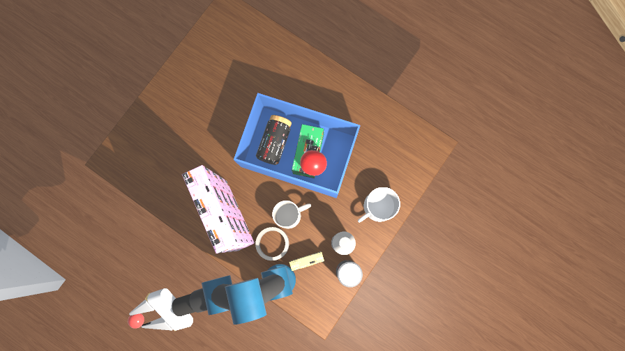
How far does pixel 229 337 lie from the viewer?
6.592ft

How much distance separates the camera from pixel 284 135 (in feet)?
4.290

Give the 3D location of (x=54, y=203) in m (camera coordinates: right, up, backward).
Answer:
(-1.198, -0.128, -2.110)

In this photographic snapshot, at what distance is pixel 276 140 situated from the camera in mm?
1295

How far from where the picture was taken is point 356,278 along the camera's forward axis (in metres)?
1.186

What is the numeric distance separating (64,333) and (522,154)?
7.313 ft

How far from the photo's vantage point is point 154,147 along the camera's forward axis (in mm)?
1372

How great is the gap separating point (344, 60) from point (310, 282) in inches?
48.88

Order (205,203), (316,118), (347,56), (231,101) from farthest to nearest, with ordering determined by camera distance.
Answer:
1. (347,56)
2. (231,101)
3. (316,118)
4. (205,203)

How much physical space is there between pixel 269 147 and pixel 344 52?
3.528 feet

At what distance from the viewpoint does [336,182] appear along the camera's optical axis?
1344 millimetres

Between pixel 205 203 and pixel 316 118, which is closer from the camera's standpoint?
pixel 205 203

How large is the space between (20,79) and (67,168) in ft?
1.679

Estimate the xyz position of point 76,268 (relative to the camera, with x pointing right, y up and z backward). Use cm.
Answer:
(-107.4, -42.3, -206.4)

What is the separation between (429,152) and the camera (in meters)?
1.355

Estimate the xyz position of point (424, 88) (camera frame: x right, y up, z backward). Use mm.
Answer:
(532, 413, -2159)

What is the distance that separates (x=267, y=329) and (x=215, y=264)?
0.369m

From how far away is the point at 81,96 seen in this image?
7.161ft

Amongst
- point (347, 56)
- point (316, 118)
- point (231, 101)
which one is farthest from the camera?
point (347, 56)

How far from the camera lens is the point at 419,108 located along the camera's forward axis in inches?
84.46

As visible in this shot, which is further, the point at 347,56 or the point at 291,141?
the point at 347,56

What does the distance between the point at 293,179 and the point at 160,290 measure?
0.434m
